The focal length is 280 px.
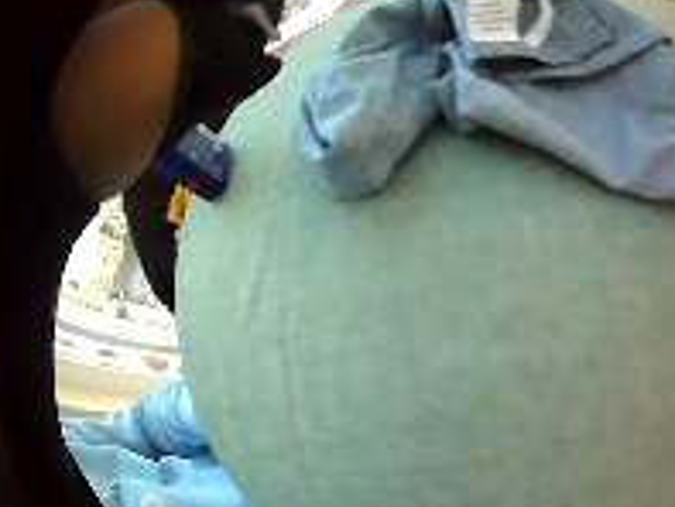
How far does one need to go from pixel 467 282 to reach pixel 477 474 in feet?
0.340

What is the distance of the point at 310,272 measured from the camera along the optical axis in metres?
0.196

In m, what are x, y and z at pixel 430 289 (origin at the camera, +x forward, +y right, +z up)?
(0.146, 0.049, -0.020)

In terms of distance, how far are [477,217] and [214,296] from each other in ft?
0.765

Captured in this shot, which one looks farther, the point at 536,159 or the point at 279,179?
the point at 279,179

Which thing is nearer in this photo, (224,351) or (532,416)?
(532,416)

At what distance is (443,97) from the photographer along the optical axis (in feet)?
0.516

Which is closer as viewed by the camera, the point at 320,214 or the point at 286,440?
the point at 286,440

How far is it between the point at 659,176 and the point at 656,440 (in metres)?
0.150

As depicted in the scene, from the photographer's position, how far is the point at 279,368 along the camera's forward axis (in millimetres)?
186

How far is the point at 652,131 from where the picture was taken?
78 millimetres

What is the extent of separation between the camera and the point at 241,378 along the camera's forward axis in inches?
8.04

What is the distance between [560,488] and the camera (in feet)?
0.235

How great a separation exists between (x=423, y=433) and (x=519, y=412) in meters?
0.051

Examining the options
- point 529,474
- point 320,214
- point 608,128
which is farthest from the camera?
point 320,214

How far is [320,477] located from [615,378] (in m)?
0.181

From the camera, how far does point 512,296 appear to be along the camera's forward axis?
120mm

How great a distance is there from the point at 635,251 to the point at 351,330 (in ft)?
0.561

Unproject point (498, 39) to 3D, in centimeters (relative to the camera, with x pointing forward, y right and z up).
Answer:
(12.8, 8.8, 14.5)

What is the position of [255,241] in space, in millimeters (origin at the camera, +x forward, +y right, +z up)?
(244, -73, 10)

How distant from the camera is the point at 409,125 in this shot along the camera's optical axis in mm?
165

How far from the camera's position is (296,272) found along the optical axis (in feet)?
0.669

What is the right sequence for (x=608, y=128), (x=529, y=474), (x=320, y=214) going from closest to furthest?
(x=529, y=474) < (x=608, y=128) < (x=320, y=214)
